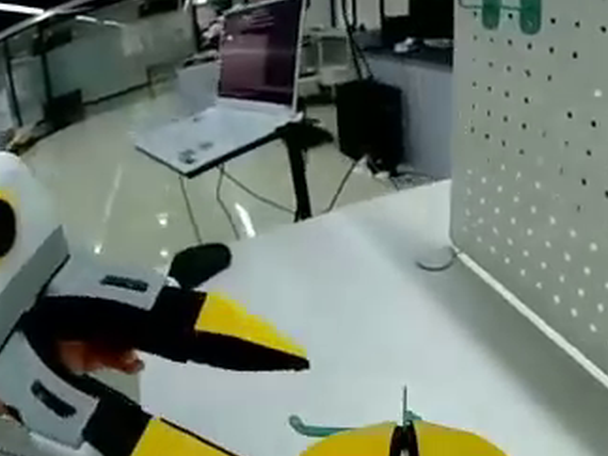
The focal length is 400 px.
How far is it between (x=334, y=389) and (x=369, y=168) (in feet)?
8.051

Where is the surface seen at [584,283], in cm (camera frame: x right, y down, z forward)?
(24.6, 5.0, 28.6)

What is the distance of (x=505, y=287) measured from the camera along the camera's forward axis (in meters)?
0.409

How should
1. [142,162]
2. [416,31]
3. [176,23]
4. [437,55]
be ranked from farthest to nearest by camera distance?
[176,23] → [142,162] → [416,31] → [437,55]

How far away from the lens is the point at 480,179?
0.403 meters

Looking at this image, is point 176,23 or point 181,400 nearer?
point 181,400

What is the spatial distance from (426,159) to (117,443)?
2.492 metres

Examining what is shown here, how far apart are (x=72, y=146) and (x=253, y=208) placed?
4230 mm

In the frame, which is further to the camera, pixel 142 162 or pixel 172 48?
pixel 172 48

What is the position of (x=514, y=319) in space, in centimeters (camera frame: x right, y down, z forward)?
(22.5, 10.1, 37.9)

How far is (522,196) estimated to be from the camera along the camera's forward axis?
344 mm

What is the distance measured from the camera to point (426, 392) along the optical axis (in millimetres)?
330

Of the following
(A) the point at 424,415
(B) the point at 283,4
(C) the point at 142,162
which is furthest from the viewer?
(C) the point at 142,162

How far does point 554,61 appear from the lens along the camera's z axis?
0.842 ft

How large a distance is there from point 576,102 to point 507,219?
0.159 m

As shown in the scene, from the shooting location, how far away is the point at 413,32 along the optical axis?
257.0 centimetres

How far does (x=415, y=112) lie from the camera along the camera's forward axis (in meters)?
2.377

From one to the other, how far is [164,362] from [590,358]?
452 mm

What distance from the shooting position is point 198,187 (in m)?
3.121

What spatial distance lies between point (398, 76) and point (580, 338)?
2.419m

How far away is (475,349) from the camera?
0.359m

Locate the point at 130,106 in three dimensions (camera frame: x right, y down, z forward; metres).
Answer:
(-2.965, -1.954, 5.958)

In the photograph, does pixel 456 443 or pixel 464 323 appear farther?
pixel 464 323
